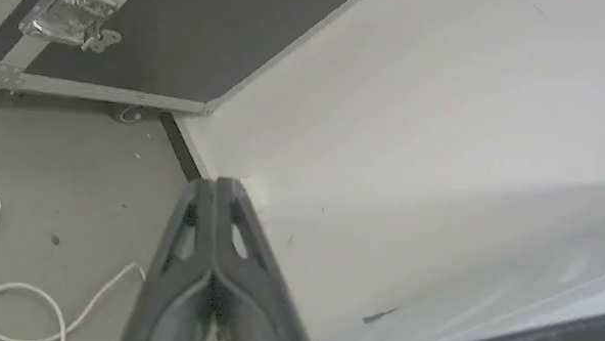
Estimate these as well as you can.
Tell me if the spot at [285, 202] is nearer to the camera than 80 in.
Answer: yes
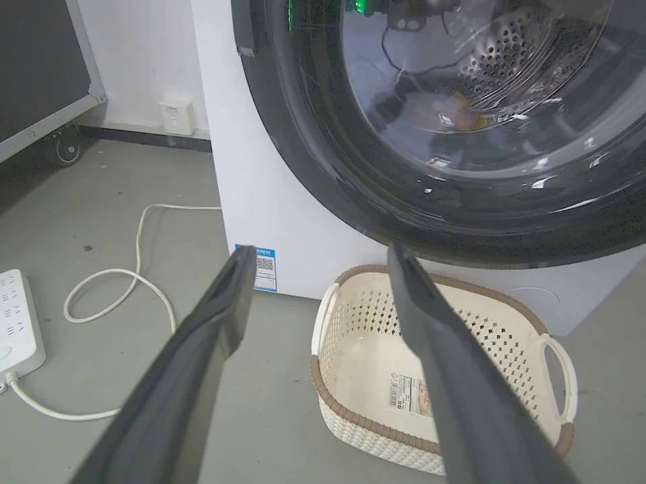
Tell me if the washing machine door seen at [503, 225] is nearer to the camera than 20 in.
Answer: yes
